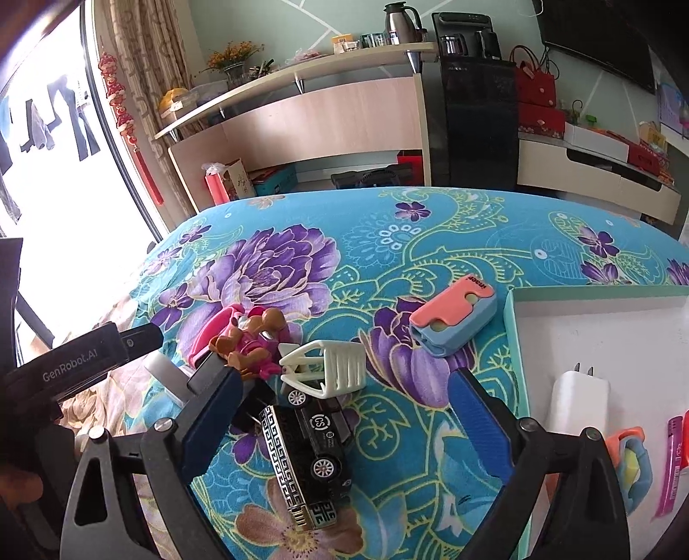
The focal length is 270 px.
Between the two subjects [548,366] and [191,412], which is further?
[548,366]

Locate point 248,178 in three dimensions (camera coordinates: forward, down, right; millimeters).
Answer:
(1341, -679, -546)

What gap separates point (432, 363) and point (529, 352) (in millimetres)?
73

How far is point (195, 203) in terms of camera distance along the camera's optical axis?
124.0 cm

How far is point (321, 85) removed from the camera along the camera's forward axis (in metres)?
1.164

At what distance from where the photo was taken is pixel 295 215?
1.187 feet

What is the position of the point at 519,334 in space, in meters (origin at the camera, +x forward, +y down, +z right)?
(0.164, 0.028, 0.131)

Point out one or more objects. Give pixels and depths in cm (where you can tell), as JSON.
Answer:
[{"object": "white tray", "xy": [603, 340]}, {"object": "black toy car", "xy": [323, 444], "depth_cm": 11.9}]

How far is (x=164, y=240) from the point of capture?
0.447m

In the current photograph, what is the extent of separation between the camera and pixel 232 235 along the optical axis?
0.368m

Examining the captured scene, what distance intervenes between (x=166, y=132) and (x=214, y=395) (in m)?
1.489

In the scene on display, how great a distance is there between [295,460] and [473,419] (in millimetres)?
94

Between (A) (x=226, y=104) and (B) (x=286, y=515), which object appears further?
(A) (x=226, y=104)

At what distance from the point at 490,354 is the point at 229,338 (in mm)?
174

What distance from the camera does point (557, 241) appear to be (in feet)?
0.708

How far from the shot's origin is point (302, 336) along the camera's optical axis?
0.686 feet

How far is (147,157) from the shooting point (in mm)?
979

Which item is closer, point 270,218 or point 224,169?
point 270,218
